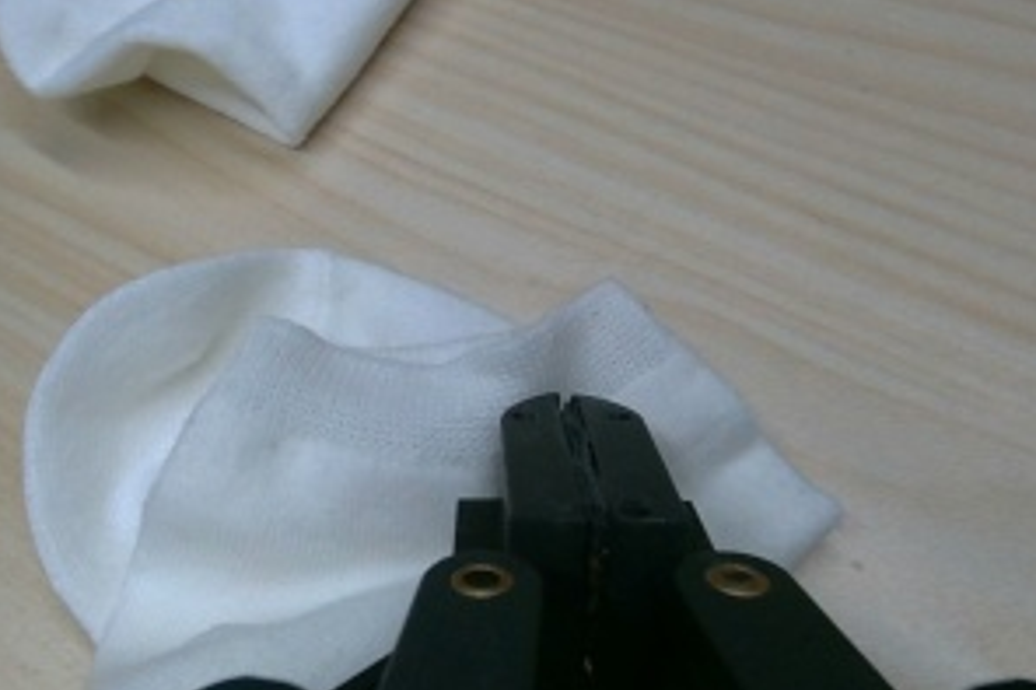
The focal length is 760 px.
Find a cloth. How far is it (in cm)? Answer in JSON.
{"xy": [260, 54], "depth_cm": 14.4}
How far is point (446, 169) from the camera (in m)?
0.150
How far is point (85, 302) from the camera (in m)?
0.143
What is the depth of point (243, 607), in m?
0.089
